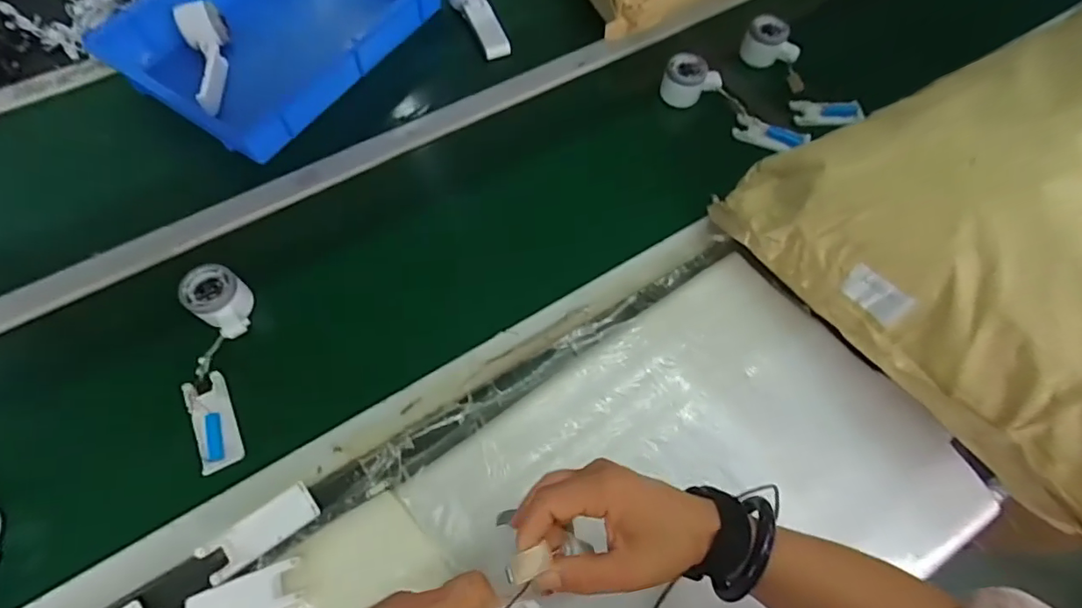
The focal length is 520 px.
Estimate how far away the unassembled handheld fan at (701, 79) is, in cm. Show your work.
Edge pixels: (665, 67), (811, 140)
True span ≈ 23.3 cm
Apparent span = √((811 - 665)² + (140 - 67)²) = 163 px
Depth = focal length × true span / apparent span = 520 × 23.3 / 163 = 74.3 cm
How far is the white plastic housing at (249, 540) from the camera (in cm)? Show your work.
Edge pixels: (209, 580), (319, 507)
True span ≈ 12.9 cm
Apparent span = √((319 - 209)² + (580 - 507)²) = 132 px
Depth = focal length × true span / apparent span = 520 × 12.9 / 132 = 50.8 cm
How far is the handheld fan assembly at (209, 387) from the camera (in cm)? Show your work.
Edge pixels: (213, 263), (219, 471)
True span ≈ 22.4 cm
Apparent span = √((219 - 213)² + (471 - 263)²) = 208 px
Depth = focal length × true span / apparent span = 520 × 22.4 / 208 = 56.0 cm
